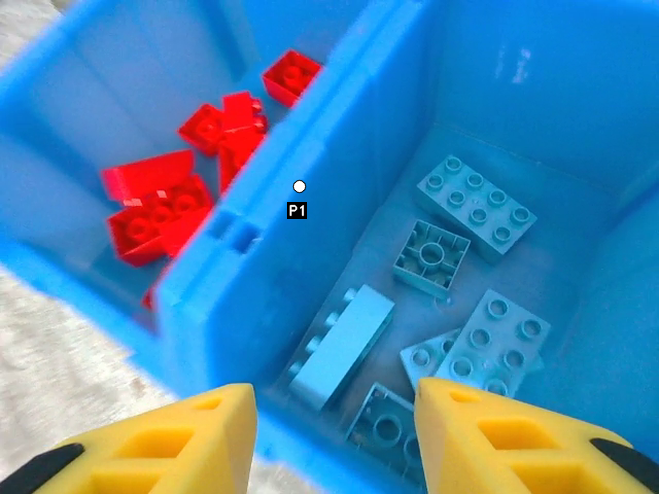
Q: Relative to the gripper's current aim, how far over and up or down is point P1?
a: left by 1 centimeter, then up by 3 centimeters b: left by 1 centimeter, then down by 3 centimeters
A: a
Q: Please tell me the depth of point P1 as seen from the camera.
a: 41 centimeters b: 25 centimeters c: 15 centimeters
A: c
